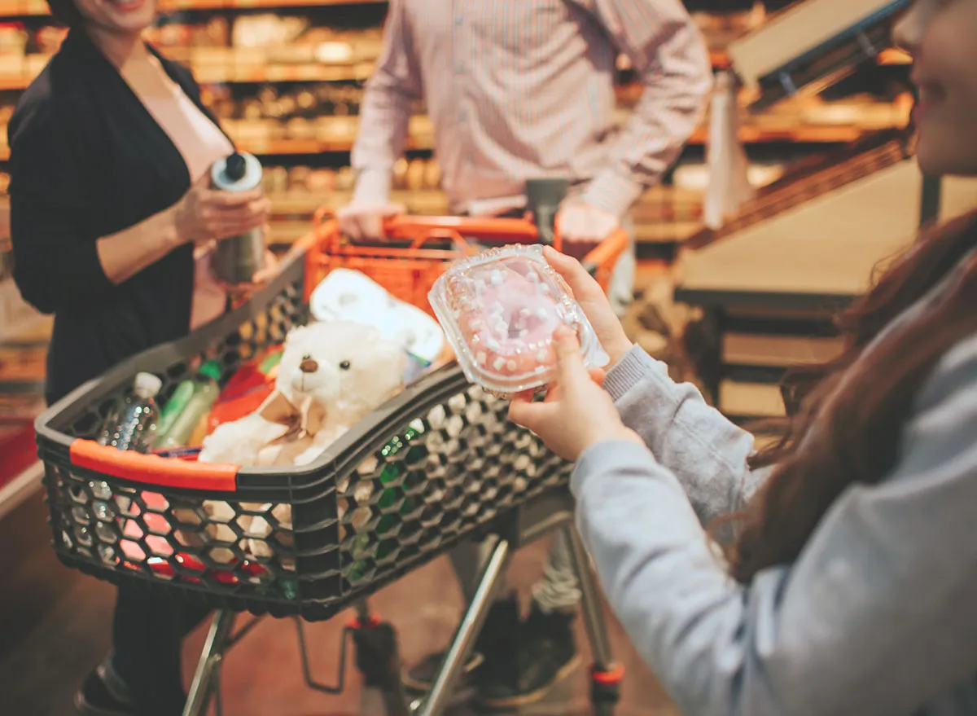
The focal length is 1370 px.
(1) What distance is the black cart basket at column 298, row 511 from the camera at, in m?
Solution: 1.561 metres
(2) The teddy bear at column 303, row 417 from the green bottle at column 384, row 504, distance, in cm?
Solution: 14.9 centimetres
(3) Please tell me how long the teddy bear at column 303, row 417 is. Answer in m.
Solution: 0.346 metres
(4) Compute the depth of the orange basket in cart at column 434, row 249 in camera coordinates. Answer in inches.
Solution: 87.2 inches
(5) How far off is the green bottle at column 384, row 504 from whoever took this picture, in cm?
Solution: 169.2 centimetres
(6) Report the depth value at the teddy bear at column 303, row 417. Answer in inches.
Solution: 67.3 inches
